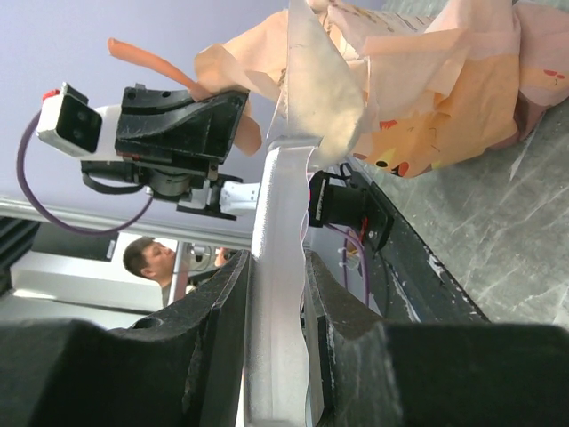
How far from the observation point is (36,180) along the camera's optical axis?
77.7 cm

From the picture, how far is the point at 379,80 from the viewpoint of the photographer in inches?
8.43

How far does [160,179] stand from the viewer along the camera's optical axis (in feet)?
1.289

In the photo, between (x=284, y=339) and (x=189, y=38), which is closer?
(x=284, y=339)

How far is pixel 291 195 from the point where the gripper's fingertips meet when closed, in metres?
0.026

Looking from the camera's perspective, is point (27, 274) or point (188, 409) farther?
point (27, 274)

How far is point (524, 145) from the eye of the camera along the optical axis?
0.271m

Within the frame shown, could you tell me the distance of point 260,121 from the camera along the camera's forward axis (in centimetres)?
78.6

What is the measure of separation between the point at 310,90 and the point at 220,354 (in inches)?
5.08

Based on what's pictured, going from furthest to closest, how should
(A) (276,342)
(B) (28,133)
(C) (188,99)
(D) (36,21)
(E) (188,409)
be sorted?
1. (D) (36,21)
2. (B) (28,133)
3. (C) (188,99)
4. (A) (276,342)
5. (E) (188,409)

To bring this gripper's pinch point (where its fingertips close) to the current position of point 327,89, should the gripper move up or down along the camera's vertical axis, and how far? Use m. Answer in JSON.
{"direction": "up", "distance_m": 0.078}

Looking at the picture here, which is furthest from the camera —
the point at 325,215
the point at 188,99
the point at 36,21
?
the point at 36,21

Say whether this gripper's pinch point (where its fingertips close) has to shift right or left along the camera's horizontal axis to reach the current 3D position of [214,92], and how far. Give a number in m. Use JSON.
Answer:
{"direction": "left", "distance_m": 0.057}

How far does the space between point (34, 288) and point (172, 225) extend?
306.6 centimetres

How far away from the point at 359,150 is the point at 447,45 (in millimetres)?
102

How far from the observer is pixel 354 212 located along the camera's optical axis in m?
0.541

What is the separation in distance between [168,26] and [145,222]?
0.427m

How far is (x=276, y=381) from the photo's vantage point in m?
0.118

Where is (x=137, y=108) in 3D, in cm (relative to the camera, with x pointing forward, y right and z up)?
(31.3, -13.8, 9.2)

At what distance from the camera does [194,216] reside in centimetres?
83.4

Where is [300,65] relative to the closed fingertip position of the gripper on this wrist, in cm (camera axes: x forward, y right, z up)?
(1.6, 1.0, 8.8)

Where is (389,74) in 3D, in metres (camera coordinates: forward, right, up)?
(0.213, 0.061, 0.084)

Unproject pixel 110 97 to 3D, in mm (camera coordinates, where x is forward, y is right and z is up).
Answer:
(733, -381, 242)

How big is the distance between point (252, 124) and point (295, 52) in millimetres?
177

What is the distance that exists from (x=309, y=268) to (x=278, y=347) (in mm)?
31

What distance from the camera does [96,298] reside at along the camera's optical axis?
319.6 centimetres

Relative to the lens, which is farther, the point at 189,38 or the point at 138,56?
the point at 189,38
